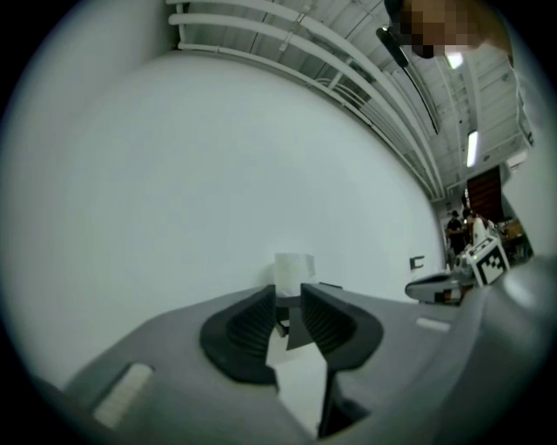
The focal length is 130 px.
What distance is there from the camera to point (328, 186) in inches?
23.44

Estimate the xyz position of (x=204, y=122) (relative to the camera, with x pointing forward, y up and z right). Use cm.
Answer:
(39.8, 39.1, -30.6)

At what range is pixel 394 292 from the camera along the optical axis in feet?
2.240

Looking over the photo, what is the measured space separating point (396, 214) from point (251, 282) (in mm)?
1256

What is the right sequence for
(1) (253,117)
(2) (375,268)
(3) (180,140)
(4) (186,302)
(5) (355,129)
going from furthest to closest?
(5) (355,129) > (2) (375,268) > (1) (253,117) > (3) (180,140) > (4) (186,302)

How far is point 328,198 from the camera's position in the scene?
57.2cm

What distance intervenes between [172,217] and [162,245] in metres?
0.078

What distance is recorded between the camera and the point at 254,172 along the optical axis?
0.436m

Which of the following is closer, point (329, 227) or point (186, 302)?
point (186, 302)

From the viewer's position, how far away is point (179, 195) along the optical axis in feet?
1.017

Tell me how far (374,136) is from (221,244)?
2.088 metres

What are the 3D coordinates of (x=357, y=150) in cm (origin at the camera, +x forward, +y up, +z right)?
(90.1, 57.0, 59.8)

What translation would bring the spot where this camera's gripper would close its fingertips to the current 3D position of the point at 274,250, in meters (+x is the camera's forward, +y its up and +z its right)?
(0.288, -0.038, -0.033)

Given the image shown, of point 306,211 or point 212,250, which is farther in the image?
point 306,211

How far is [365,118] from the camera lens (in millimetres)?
1147

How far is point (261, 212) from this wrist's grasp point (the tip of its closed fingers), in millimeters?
320

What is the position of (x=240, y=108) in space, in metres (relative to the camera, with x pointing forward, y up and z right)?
(0.498, 0.544, -0.202)

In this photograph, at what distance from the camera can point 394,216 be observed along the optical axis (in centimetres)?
90.3

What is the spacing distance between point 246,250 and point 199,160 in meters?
0.326

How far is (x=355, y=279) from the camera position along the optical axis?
1.733ft

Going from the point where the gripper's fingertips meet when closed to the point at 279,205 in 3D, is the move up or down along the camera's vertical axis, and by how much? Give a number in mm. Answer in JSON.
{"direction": "up", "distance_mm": 108}

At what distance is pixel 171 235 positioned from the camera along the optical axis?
279 millimetres

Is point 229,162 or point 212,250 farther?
point 229,162

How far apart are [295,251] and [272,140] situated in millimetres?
474

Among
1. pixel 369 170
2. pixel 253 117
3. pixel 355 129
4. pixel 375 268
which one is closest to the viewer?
pixel 253 117

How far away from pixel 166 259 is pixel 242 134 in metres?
0.506

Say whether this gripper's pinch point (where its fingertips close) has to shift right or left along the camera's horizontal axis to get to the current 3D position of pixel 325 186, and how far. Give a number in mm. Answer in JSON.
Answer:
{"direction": "right", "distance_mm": 188}
